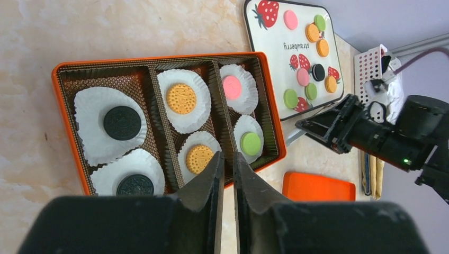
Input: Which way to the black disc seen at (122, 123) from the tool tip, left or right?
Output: Left, as far as I can tell.
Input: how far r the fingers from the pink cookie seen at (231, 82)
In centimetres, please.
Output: My estimate: 29.2 cm.
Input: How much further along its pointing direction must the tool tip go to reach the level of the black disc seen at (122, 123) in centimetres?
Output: Approx. 11.6 cm.
